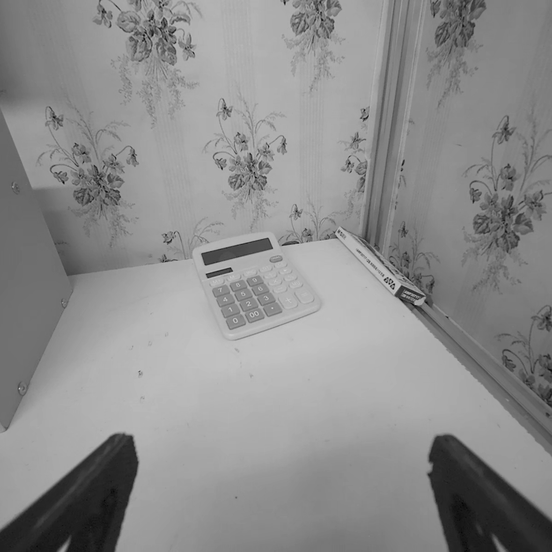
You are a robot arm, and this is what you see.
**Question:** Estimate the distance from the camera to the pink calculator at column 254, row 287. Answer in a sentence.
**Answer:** The camera depth at the pink calculator at column 254, row 287 is 36.9 cm.

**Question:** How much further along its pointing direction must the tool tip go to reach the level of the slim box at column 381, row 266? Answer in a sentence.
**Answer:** In the gripper's forward direction, the gap from the tips to the slim box at column 381, row 266 measures 31.7 cm.

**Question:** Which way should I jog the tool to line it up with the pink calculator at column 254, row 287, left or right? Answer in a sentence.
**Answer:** From the hand's current position, the pink calculator at column 254, row 287 is to the left.

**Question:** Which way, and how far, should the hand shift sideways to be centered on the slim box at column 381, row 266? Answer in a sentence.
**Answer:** The lateral move that lines the hand up with the slim box at column 381, row 266 is 14.0 cm to the right.

